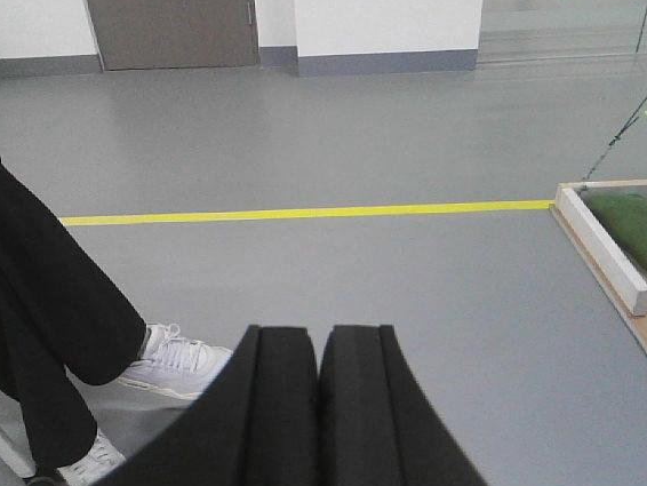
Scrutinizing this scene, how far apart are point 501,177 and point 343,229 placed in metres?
0.641

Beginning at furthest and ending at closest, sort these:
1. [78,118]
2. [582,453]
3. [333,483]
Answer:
[78,118], [582,453], [333,483]

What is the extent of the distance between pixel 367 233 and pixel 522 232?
0.466 meters

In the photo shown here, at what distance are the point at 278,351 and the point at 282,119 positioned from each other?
2.489 m

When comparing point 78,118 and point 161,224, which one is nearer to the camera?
point 161,224

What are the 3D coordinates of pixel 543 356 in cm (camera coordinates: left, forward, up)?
(-49.8, 129.2, -25.6)

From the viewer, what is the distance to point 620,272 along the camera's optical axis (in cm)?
139.8

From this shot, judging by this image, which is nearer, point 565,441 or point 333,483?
point 333,483

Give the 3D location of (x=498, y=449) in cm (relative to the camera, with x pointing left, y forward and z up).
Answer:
(-33.6, 110.1, -39.6)

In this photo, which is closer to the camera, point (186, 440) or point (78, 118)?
point (186, 440)

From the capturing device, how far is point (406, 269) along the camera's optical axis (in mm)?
1578

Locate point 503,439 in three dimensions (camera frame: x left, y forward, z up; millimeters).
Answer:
(-351, 1120, -383)

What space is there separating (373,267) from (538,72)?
1.844m

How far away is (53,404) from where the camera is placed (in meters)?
0.918

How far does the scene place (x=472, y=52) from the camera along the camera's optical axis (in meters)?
2.918

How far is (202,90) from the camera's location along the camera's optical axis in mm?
2914

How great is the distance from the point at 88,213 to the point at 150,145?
0.548 meters

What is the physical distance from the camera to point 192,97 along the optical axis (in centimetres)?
284.0

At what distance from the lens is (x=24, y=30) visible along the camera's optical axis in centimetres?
312.4

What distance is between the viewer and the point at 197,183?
6.786ft

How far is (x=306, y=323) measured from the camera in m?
1.418

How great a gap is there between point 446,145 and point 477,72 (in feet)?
2.944

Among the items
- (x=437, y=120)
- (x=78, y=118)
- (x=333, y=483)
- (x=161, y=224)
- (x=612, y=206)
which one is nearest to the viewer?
(x=333, y=483)
